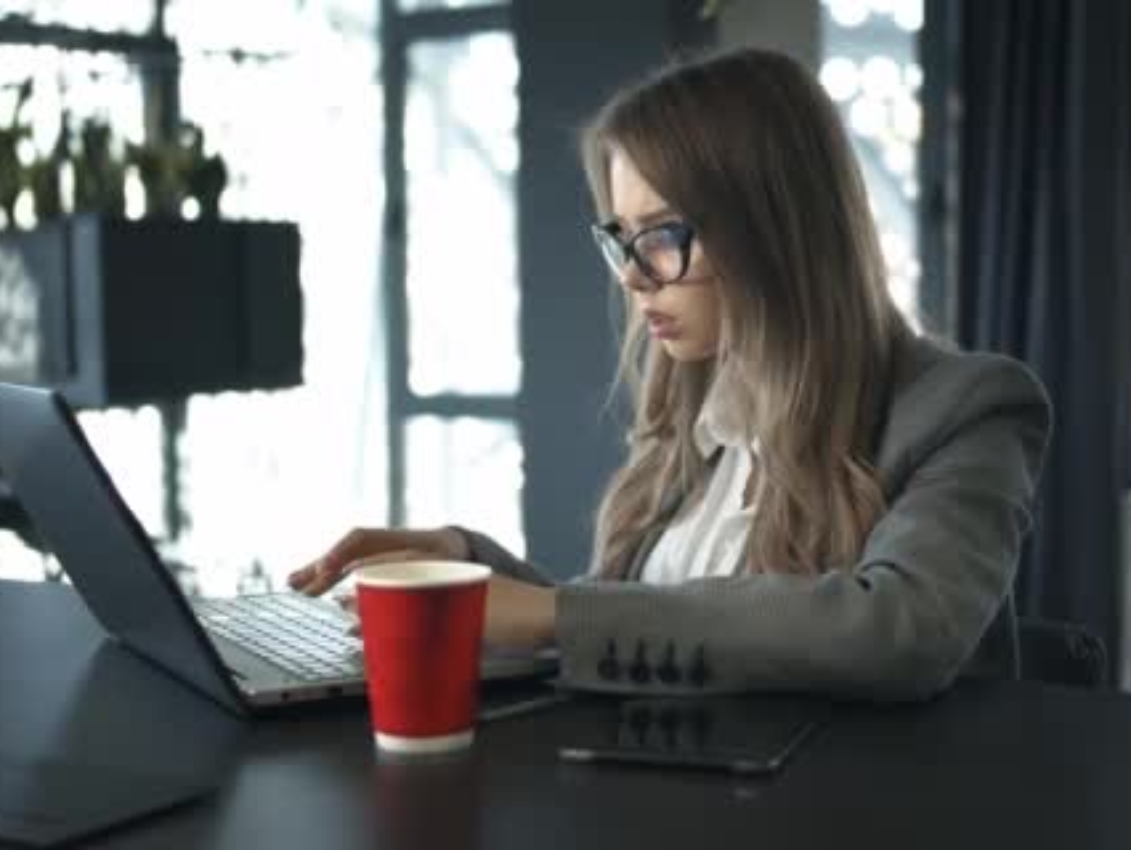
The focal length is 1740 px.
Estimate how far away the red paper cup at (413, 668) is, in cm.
100.9
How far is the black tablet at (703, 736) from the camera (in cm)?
105.1
